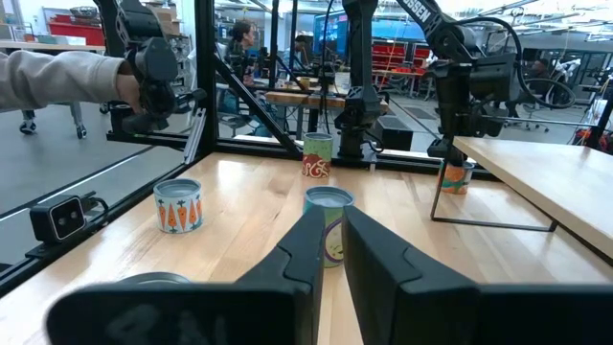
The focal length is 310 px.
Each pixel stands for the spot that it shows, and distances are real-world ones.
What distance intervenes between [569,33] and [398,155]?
449.8cm

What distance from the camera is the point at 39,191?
2217 millimetres

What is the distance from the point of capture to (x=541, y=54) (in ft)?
12.82

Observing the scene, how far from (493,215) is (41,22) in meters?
4.48

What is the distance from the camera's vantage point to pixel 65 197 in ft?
1.26

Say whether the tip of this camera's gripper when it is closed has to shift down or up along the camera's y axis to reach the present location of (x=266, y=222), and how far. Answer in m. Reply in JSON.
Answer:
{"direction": "down", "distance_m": 0.062}

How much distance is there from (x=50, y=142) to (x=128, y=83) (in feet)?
11.99

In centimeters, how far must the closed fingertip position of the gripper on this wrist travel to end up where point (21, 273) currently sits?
40.3

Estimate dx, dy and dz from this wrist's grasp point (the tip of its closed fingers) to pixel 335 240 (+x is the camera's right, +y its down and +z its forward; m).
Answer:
(0.026, 0.065, 0.264)

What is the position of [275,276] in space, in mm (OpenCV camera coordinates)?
(-6, 21, 60)

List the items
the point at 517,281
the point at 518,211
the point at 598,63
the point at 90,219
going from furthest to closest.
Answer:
1. the point at 598,63
2. the point at 518,211
3. the point at 90,219
4. the point at 517,281

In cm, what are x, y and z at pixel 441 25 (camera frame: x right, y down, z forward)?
(24.0, -25.7, 54.5)

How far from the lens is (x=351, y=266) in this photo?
94mm

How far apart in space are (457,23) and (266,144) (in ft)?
1.61

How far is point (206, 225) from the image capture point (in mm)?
457

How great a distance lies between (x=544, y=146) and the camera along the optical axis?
0.45 m

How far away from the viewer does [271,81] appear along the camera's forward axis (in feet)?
7.25

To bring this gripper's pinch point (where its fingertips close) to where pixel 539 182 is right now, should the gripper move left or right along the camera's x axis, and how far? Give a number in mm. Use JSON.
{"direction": "right", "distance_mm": 217}

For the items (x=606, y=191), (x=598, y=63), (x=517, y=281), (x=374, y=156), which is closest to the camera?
(x=606, y=191)

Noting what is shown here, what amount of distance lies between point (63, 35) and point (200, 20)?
345.0 cm

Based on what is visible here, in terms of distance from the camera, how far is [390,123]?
9.562 feet

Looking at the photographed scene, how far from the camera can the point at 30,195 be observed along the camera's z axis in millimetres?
2136

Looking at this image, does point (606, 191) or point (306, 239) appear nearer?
point (306, 239)

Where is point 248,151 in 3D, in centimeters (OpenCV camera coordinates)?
(-14.5, -4.7, 78.7)

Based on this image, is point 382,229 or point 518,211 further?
point 518,211

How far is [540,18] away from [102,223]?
16.609ft

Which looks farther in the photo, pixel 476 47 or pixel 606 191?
pixel 476 47
